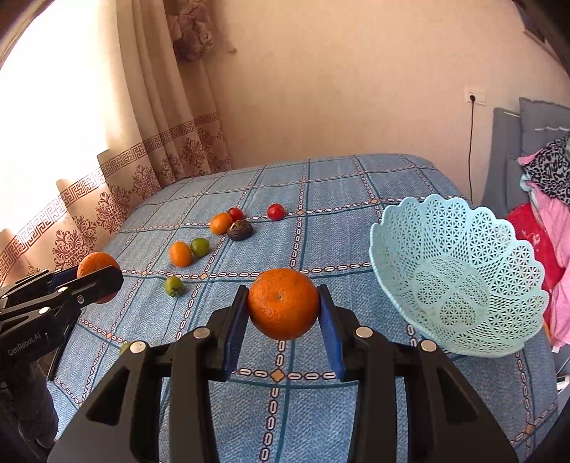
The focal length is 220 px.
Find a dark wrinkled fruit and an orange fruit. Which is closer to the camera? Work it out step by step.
Dark wrinkled fruit: at (240, 230), depth ≈ 33.6 cm
Orange fruit: at (284, 306), depth ≈ 9.8 cm
Depths: 9.8 < 33.6
Closer to the camera: orange fruit
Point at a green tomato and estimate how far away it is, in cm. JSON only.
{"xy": [200, 245], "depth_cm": 32.2}
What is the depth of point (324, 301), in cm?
10.2
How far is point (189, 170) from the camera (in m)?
0.892
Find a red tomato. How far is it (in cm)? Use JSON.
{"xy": [276, 213], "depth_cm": 35.9}
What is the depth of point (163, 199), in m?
0.557
